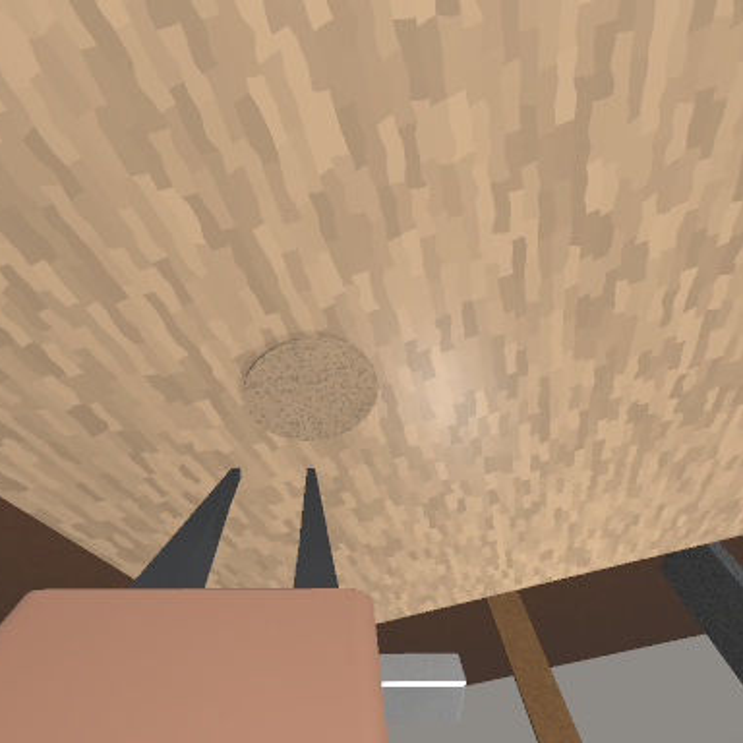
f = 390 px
Projected onto the approach axis, the distance from the fingertips to the coaster seen at (310, 387) comes to 129 mm.
Projected onto the approach axis, the distance from the fingertips to point (598, 53) comes to 83 mm.
Projected onto the approach axis, the distance from the fingertips to point (627, 82) comes to 88 mm.
